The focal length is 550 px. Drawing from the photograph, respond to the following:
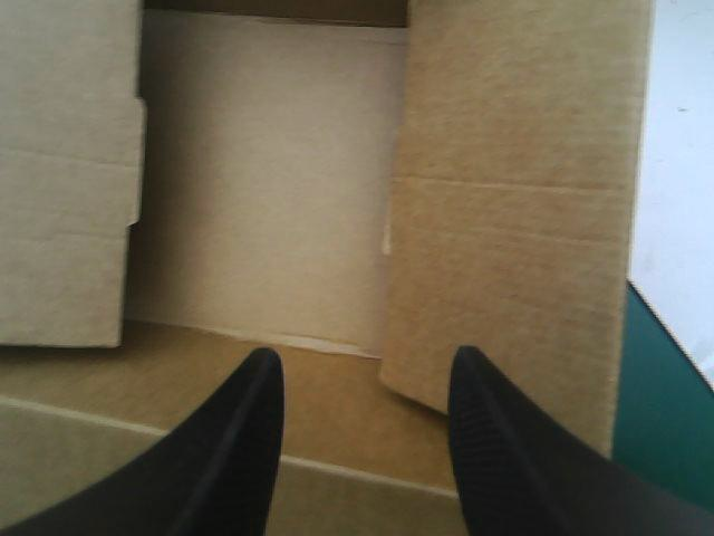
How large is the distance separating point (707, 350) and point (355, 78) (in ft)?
0.74

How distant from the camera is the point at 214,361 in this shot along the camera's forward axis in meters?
0.27

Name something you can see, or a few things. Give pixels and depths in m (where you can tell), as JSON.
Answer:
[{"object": "wall panel", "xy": [513, 223]}, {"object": "box", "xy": [268, 190], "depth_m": 0.310}]

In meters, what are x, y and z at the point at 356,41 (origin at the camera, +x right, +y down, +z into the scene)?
(0.000, -0.109, 0.302)

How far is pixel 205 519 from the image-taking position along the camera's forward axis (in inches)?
2.63

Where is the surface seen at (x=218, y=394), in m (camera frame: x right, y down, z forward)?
(-0.024, 0.026, 0.096)

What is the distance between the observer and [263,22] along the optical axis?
0.31m

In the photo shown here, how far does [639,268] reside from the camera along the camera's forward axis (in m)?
0.28

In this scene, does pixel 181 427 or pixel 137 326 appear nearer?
pixel 181 427

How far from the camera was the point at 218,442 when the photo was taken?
0.267 ft

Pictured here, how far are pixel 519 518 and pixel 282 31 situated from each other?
0.942ft

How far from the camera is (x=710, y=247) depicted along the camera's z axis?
27.2cm

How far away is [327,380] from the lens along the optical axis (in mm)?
266

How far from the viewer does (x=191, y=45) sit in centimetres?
31.9

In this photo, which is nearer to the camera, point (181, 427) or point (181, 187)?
point (181, 427)

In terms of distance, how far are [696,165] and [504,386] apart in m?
0.23

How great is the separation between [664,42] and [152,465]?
302mm
